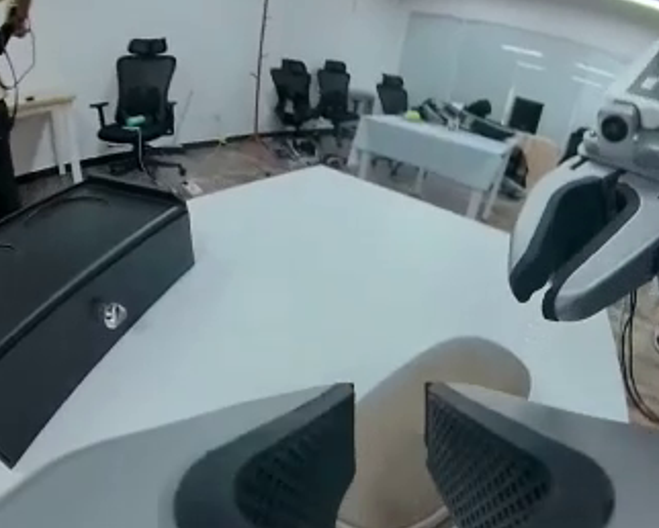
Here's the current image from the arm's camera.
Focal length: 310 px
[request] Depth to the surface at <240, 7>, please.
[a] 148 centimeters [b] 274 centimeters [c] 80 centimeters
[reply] b
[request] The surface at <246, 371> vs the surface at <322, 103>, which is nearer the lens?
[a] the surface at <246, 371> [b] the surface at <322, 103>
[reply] a
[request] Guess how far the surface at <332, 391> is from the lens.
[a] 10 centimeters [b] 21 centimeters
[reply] a
